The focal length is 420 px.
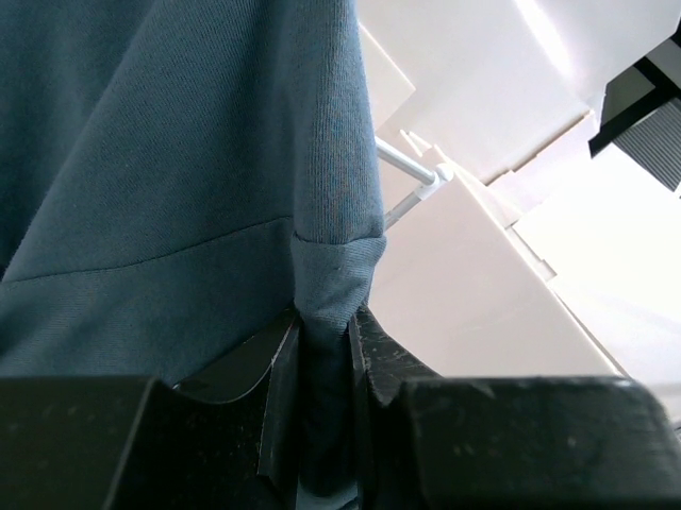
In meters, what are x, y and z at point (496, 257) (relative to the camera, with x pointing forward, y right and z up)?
(0.754, 0.277, 0.006)

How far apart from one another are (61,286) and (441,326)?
72.1 centimetres

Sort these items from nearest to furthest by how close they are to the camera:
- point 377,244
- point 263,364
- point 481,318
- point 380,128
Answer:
point 263,364 < point 377,244 < point 481,318 < point 380,128

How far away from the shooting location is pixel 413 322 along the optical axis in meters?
0.830

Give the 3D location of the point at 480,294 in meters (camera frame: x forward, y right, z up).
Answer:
(0.765, 0.252, -0.062)

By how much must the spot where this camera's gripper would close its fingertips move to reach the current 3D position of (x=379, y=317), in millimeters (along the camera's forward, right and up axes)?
(722, 80, -101)

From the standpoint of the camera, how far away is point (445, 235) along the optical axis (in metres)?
0.806

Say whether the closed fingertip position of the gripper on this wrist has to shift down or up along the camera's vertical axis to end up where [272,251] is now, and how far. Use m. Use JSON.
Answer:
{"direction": "up", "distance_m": 0.020}

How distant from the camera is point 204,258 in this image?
146 millimetres

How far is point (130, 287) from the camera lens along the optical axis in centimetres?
15.0

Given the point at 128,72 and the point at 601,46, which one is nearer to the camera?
the point at 128,72

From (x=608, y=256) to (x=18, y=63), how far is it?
1999 millimetres

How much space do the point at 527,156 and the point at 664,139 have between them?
247.8cm

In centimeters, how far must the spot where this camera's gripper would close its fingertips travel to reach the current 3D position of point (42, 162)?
13.6

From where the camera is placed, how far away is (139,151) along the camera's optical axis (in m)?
0.132

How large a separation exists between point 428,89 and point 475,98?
176 mm

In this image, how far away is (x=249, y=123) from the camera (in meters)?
0.133

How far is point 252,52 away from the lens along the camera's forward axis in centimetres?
12.3

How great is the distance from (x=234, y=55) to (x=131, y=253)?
0.249 feet

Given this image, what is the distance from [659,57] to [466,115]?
321.1 centimetres

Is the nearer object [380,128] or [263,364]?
[263,364]

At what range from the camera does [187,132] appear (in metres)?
0.131

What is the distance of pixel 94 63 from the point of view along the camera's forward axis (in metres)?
0.153

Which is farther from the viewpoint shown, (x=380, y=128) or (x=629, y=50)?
(x=629, y=50)

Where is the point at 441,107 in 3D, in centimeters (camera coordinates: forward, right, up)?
(96.2, 22.6, 35.6)

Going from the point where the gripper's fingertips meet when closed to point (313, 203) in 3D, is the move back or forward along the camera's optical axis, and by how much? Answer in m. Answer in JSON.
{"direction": "back", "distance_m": 0.041}

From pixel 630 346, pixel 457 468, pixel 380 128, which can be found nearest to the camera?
pixel 457 468
